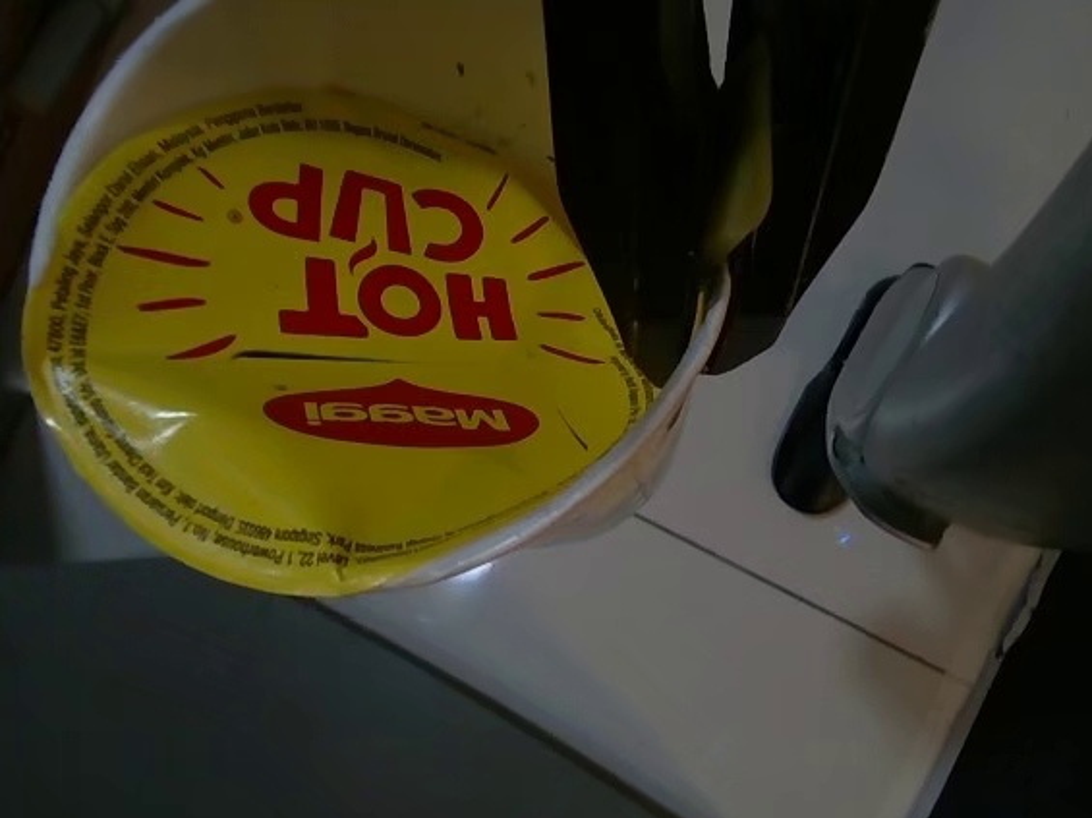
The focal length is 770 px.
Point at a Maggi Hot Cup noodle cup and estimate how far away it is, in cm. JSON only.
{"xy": [323, 352], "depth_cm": 11.5}
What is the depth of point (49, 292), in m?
0.10
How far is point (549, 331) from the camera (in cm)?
13.2
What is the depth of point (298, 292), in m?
0.12
